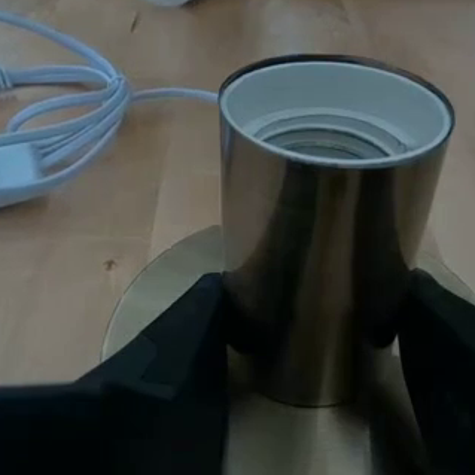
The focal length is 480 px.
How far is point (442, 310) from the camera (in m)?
0.084
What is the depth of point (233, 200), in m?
0.082
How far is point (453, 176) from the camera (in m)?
0.256
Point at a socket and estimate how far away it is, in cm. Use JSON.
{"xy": [334, 222], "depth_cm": 7.3}
